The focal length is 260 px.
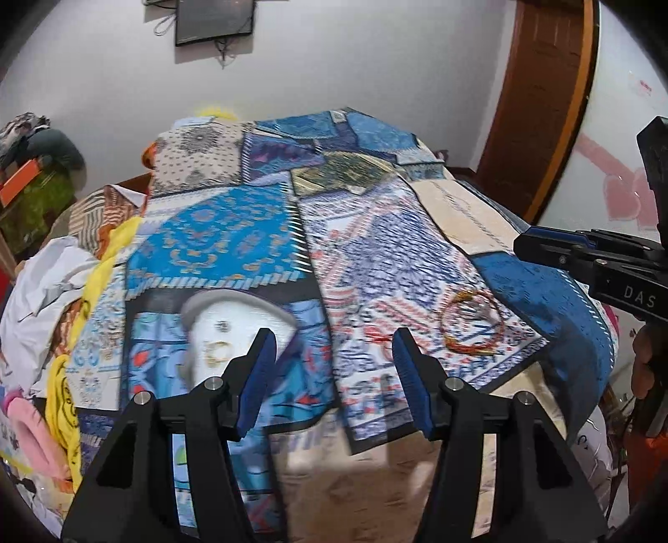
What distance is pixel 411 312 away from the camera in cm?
19.7

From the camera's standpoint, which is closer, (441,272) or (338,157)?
(441,272)

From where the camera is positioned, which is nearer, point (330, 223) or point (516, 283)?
point (516, 283)

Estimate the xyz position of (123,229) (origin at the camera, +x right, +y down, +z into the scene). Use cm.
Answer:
(-44.4, -8.3, 40.0)

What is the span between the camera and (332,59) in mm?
1090

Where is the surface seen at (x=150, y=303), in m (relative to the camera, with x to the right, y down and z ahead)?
(-0.186, 0.034, 0.208)

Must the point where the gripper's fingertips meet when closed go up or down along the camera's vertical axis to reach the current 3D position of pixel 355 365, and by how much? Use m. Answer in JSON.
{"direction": "down", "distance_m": 0.030}

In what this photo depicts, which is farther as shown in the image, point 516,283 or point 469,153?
point 469,153

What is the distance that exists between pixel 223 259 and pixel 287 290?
8.6 cm

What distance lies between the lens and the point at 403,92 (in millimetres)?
1354

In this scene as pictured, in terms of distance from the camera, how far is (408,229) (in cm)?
26.1

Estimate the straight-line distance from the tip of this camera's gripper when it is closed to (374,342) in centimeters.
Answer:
5.8

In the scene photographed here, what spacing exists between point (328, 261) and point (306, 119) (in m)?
0.688

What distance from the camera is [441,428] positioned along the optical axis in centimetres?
6.1

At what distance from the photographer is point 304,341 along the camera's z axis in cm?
21.4

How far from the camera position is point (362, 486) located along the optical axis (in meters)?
0.105

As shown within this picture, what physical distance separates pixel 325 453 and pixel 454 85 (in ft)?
6.956

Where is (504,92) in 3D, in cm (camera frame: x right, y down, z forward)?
(137.0, -142.3, 135.6)

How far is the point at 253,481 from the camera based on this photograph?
4.71 inches

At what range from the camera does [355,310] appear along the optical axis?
0.201 metres

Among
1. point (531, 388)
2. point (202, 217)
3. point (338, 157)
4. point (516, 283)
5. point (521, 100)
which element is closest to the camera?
point (531, 388)

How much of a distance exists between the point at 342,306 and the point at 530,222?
4.394 ft

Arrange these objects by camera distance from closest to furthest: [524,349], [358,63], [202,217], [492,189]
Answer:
[524,349] < [202,217] < [358,63] < [492,189]

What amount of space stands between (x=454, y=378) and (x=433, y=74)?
1936mm

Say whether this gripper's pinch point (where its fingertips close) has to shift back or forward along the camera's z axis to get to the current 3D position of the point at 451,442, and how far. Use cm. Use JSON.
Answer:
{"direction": "back", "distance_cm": 8.0}

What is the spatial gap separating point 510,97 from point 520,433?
232.4 centimetres

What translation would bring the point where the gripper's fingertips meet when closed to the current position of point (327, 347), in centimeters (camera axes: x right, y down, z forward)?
(-0.6, 2.9, 7.4)
